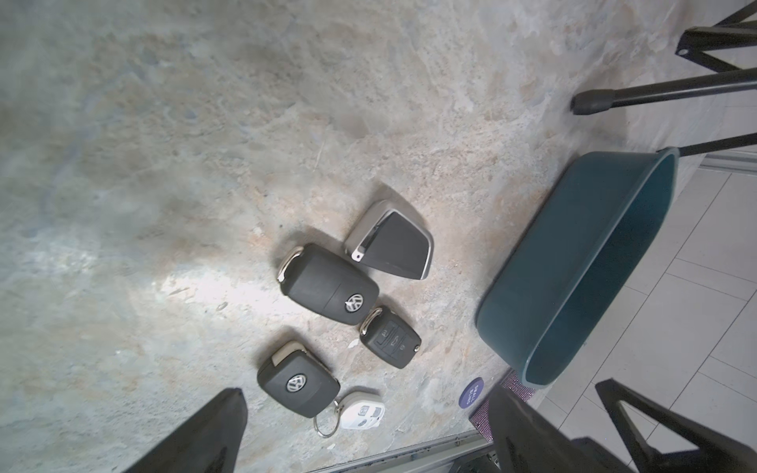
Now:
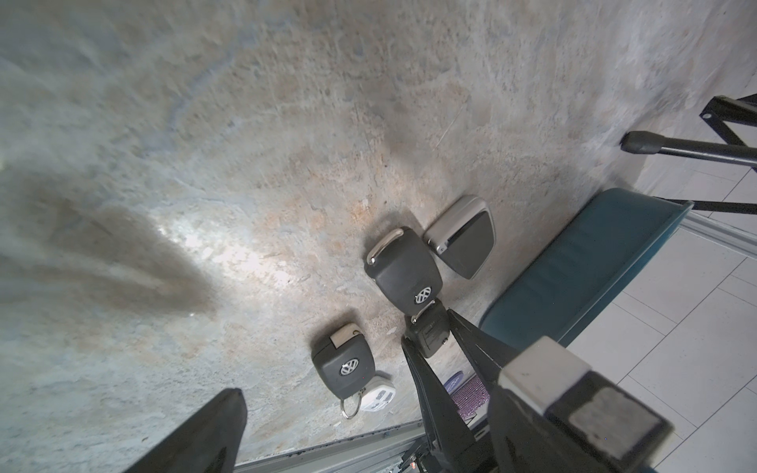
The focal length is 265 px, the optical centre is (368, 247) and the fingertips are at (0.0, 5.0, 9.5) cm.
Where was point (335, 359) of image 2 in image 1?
[275, 377]
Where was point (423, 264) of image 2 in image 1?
[337, 273]
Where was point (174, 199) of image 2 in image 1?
[68, 262]
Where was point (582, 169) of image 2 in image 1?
[529, 145]
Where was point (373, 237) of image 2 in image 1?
[282, 258]
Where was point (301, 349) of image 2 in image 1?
[248, 372]
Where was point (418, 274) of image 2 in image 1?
[335, 283]
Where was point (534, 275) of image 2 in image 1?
[516, 262]
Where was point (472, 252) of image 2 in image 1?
[402, 253]
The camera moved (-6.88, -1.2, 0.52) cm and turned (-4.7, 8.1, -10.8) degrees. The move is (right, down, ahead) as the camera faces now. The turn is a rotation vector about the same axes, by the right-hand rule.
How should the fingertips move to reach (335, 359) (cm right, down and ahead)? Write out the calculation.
Match in image 1: (275, 377)
Lens distortion: small
Without the rotation = (275, 377) rotated by (4.7, -8.1, 10.8) degrees = (213, 335)
Parallax in x = 213 - 335 = -122 px
Pixels from centre = 213 - 368 = -155 px
Depth = (focal length · move right - pixels from centre · move ahead) / parallax = (265 · (-6.88) - (-155) · 0.52) / (-122) = (-1823.2 - (-80.6)) / (-122) = -1742.6 / (-122) = 14.3 cm
Right of the camera ≈ -1.8 cm
Down from the camera ≈ 5.6 cm
From the fingertips = (right, down, depth) - fingertips = (-1.8, 5.6, 14.3) - (0.0, 5.0, 9.5) = (-1.8, 0.6, 4.8) cm
Between the fingers? no
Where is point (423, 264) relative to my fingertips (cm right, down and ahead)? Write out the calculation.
Match in image 1: (337, 273)
Lens distortion: small
Without the rotation = (337, 273) rotated by (4.7, -8.1, 10.8) degrees = (296, 242)
Parallax in x = 296 - 423 = -127 px
Pixels from centre = 296 - 368 = -72 px
Depth = (focal length · move right - pixels from centre · move ahead) / parallax = (265 · (-6.88) - (-72) · 0.52) / (-127) = (-1823.2 - (-37.44)) / (-127) = -1785.76 / (-127) = 14.1 cm
Right of the camera = (x - centre x) · depth / focal length = (423 - 368) · 14.1 / 265 = 2.9 cm
Down from the camera = (y - centre y) · depth / focal length = (264 - 247) · 14.1 / 265 = 0.9 cm
From the fingertips = (right, down, depth) - fingertips = (2.9, 0.9, 14.1) - (0.0, 5.0, 9.5) = (2.9, -4.1, 4.6) cm
Between the fingers? no
